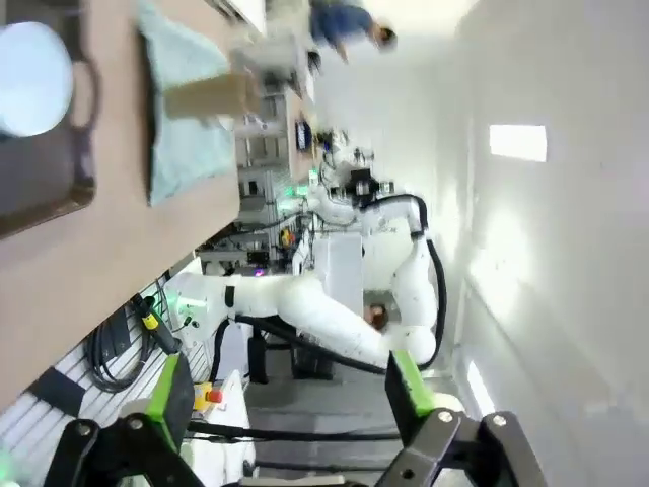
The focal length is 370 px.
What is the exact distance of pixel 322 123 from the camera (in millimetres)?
4988

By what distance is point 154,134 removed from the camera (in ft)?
1.930

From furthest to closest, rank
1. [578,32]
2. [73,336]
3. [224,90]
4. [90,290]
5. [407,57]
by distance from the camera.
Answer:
[407,57] → [578,32] → [224,90] → [90,290] → [73,336]

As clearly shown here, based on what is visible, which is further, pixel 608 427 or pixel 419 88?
pixel 419 88

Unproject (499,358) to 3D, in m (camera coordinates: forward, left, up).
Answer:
(2.955, -1.651, -0.972)

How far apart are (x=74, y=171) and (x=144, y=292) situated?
1.570 feet

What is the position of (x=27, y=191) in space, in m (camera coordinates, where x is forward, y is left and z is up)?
(0.305, 0.310, 0.064)

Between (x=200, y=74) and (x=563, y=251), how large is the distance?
7.659 feet

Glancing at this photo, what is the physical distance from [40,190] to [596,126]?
2.358 m

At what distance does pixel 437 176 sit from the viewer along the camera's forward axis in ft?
16.713

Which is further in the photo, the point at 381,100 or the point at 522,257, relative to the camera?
the point at 381,100

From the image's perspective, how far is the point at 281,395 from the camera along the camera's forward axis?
11.526 feet

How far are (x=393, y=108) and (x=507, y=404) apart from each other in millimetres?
3972

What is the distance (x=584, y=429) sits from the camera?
62.38 inches

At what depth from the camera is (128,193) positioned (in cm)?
51.4

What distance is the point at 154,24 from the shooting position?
0.500 metres

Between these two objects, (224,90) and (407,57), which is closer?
(224,90)

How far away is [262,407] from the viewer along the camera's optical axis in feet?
11.137

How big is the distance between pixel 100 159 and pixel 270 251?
203.9 cm

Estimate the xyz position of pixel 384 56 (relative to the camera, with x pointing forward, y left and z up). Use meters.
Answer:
(4.356, -0.900, 2.577)

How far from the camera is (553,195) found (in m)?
2.150

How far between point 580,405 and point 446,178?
3.443 m

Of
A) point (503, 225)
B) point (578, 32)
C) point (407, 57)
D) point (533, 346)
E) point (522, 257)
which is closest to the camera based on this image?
point (578, 32)
